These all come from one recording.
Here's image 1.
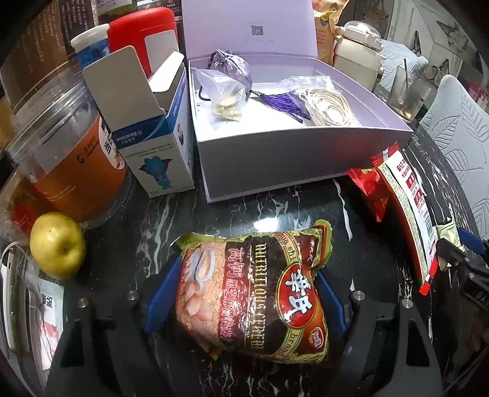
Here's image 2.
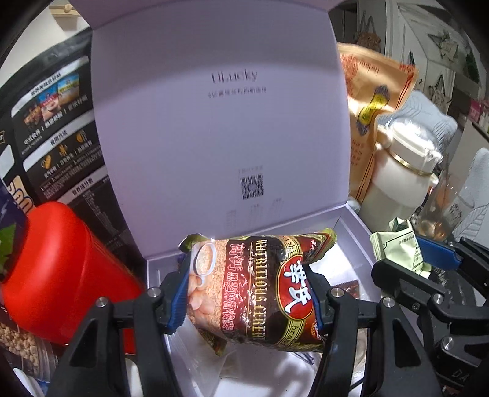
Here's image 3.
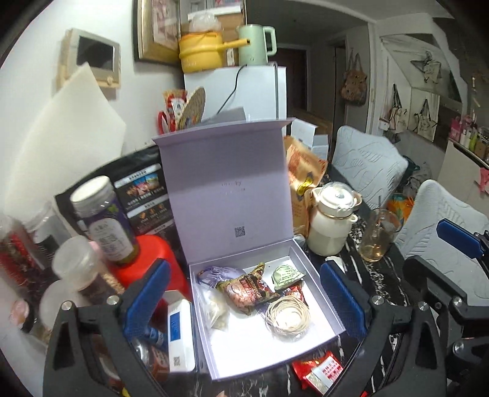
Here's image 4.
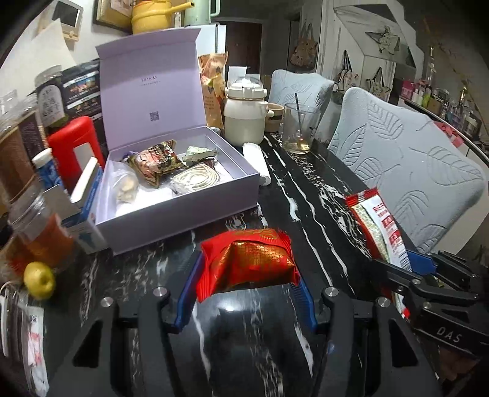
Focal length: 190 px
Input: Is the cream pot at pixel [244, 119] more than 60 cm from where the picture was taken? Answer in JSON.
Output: {"answer": false}
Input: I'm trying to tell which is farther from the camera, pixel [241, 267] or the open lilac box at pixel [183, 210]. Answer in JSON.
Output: {"answer": "open lilac box at pixel [183, 210]"}
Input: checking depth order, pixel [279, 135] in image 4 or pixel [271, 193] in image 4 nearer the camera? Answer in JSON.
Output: {"answer": "pixel [271, 193] in image 4"}
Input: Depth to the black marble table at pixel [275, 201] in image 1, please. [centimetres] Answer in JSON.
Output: {"answer_cm": 14.5}
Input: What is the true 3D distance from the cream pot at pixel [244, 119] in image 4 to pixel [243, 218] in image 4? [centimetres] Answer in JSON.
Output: {"answer_cm": 22.7}
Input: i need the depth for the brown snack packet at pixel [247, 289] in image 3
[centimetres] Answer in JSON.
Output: {"answer_cm": 29.8}
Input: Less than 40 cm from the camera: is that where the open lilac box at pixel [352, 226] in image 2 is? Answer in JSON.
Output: {"answer": true}
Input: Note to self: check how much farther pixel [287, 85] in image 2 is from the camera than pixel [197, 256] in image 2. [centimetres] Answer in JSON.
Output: {"answer_cm": 3.4}
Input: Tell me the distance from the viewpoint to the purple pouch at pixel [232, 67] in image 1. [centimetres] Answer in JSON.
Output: {"answer_cm": 19.0}
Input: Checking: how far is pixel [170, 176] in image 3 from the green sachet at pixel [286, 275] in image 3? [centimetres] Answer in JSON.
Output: {"answer_cm": 27.6}
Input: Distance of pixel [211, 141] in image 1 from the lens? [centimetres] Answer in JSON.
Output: {"answer_cm": 9.8}
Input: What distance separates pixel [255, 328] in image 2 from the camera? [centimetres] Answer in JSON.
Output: {"answer_cm": 6.2}
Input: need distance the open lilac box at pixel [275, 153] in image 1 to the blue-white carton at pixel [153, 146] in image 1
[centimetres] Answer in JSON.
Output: {"answer_cm": 7.9}
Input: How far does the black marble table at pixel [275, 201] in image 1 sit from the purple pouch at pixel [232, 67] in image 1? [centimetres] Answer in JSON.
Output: {"answer_cm": 18.2}
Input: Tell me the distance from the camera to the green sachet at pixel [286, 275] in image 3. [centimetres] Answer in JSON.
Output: {"answer_cm": 33.6}
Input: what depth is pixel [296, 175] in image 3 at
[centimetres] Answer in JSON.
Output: {"answer_cm": 37.2}
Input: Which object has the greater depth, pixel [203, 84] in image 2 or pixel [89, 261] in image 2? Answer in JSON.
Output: {"answer": "pixel [203, 84] in image 2"}
